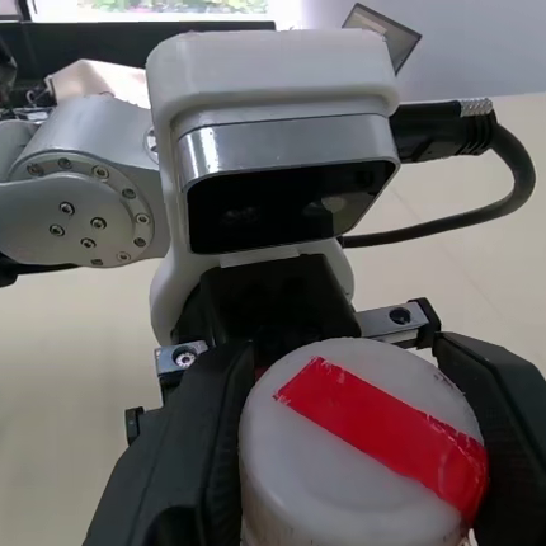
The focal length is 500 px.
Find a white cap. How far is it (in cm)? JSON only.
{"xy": [349, 533], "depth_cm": 6.7}
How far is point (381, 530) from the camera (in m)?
0.07
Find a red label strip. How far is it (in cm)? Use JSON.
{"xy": [412, 443], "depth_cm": 7.3}
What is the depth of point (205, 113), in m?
0.09
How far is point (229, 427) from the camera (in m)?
0.07
